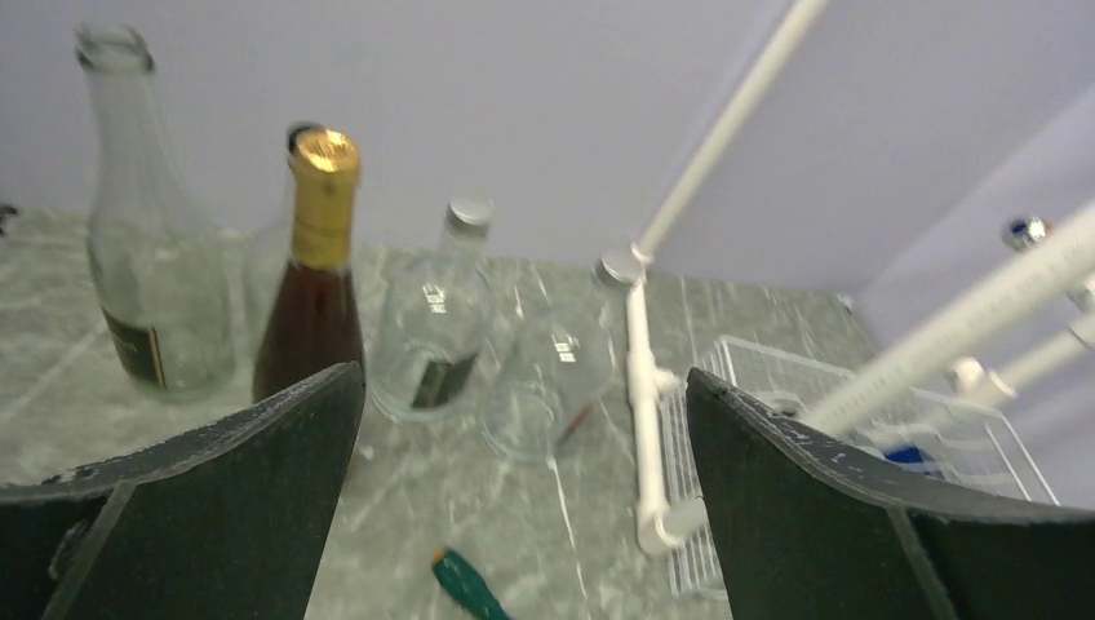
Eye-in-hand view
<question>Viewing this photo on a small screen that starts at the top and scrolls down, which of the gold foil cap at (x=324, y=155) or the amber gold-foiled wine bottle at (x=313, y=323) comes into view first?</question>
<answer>The gold foil cap.</answer>
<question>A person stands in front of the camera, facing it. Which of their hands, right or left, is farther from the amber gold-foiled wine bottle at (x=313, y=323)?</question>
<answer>Left.</answer>
